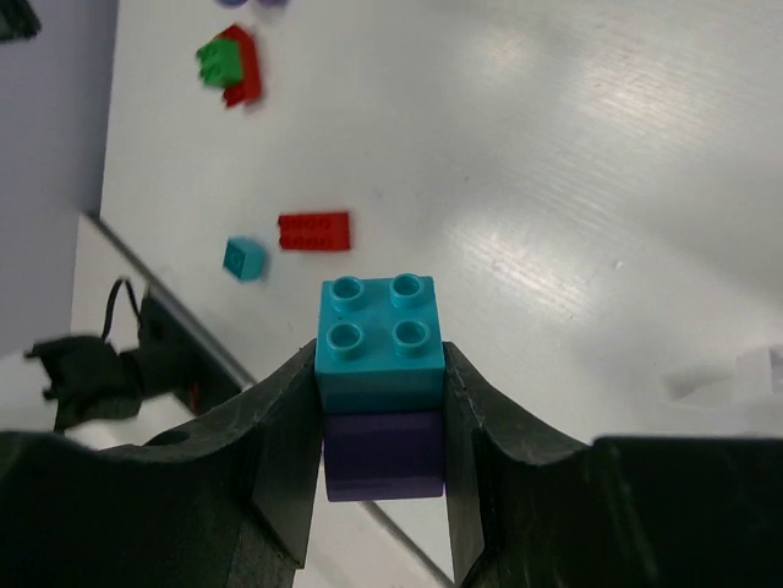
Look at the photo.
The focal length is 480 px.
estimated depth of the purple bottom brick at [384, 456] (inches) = 5
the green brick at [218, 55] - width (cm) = 3
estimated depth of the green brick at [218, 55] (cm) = 39
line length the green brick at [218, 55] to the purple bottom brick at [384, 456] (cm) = 39
